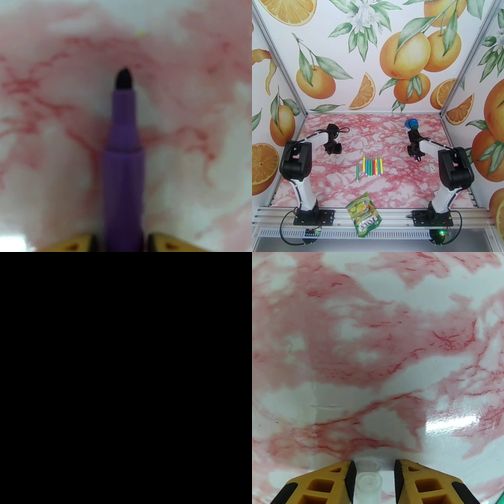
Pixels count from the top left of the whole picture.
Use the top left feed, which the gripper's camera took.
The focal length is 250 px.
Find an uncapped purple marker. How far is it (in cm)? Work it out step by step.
Position in the image: (124, 180)
Endpoints: (103, 191), (143, 191)
Apparent size = 143 - 103 = 40 px
Real size ≈ 1.3 cm
Distance = focal length × real size / apparent size = 250 × 1.3 / 40 = 8.1 cm
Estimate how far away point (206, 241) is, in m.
0.10
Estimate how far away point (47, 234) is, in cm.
8.8
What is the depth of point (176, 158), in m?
0.09
